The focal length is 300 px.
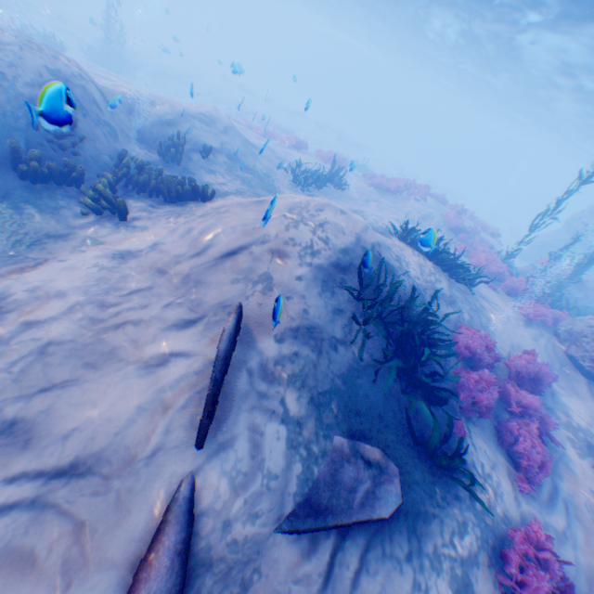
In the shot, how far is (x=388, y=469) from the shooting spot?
4.11 m

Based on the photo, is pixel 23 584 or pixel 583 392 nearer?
pixel 23 584

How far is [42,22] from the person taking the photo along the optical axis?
24688mm

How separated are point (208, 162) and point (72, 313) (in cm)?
834

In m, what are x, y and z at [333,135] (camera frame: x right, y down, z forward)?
(5.26, -23.09, 42.59)

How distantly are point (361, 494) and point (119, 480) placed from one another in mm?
2879

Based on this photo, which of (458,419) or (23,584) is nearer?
(23,584)

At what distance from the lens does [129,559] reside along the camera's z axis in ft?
9.61

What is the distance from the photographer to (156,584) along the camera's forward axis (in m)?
2.71

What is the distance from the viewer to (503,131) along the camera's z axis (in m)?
65.3

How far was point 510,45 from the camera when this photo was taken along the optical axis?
72.4 ft

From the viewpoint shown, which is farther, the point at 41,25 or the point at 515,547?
the point at 41,25

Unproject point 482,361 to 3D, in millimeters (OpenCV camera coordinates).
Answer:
(4479, 1560, 7184)

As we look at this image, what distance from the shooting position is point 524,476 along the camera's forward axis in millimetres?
5836

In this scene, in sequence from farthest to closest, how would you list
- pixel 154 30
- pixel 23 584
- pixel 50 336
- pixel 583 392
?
pixel 154 30 > pixel 583 392 > pixel 50 336 > pixel 23 584

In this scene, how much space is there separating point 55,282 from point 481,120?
86.6 m

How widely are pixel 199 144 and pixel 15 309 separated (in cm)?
895

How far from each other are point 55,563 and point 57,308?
3.16m

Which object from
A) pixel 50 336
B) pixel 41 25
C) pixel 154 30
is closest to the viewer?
pixel 50 336

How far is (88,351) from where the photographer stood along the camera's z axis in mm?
4004

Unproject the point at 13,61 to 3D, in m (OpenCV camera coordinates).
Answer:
(-6.50, -5.39, 6.81)

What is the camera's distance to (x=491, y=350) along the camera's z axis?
24.5ft

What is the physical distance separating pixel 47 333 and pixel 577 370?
45.3ft
